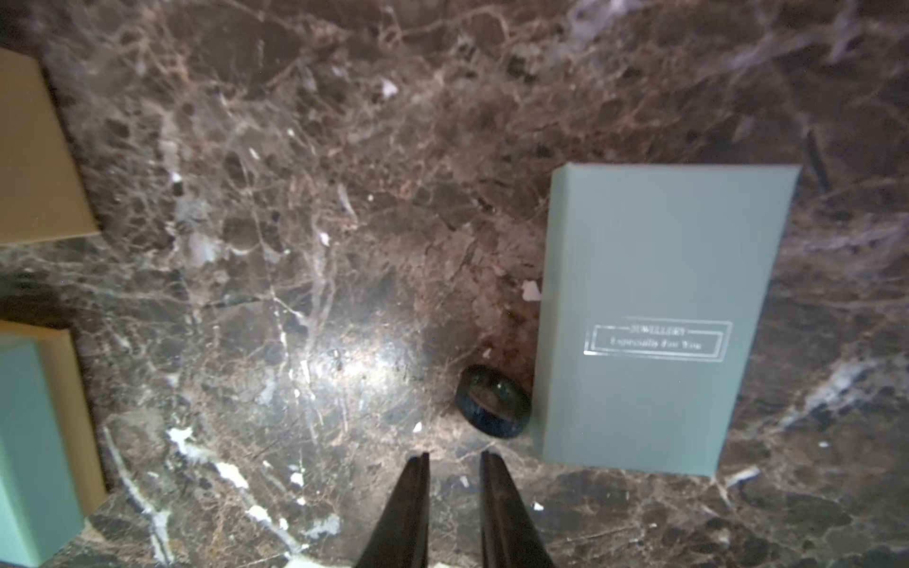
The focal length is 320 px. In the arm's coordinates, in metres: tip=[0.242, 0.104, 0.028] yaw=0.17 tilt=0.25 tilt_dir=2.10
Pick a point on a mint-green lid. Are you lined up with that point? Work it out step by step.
Mint-green lid: pixel (659, 315)
Going straight down, the gripper lands at: (456, 428)
Offset right in the image ≈ 0.053 m
Offset up in the image ≈ 0.048 m
Image right, in the arm's axes = (cos(yaw), sin(yaw)) = (cos(0.17), sin(0.17)) = (0.986, 0.169)
Image up, in the arm's axes = (-sin(yaw), cos(yaw)) = (-0.169, 0.986)
Move = offset right * image right + offset up * image up = 0.053 * (0.986, 0.169) + 0.048 * (-0.169, 0.986) = (0.044, 0.056) m
Target = tip + move = (0.242, 0.104) + (0.044, 0.056) = (0.286, 0.160) m
Distance to move = sqrt(0.044^2 + 0.056^2) = 0.071 m
Lined up (within 0.02 m)? 0.071 >= 0.02, so no
